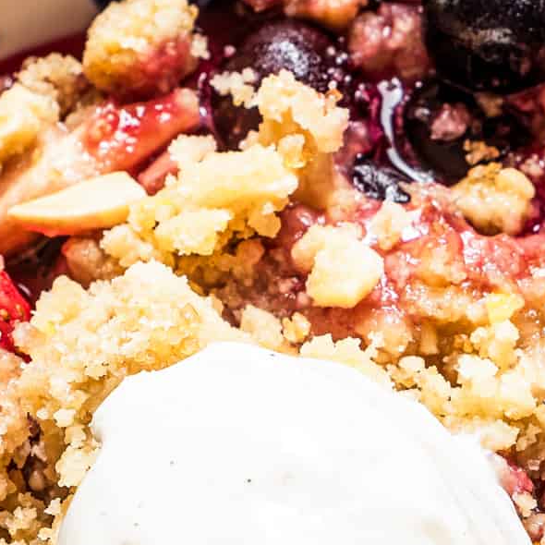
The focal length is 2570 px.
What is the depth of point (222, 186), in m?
0.24
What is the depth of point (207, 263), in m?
0.24
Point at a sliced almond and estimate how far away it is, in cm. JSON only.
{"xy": [80, 205], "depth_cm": 24.4}
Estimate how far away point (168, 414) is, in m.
0.22
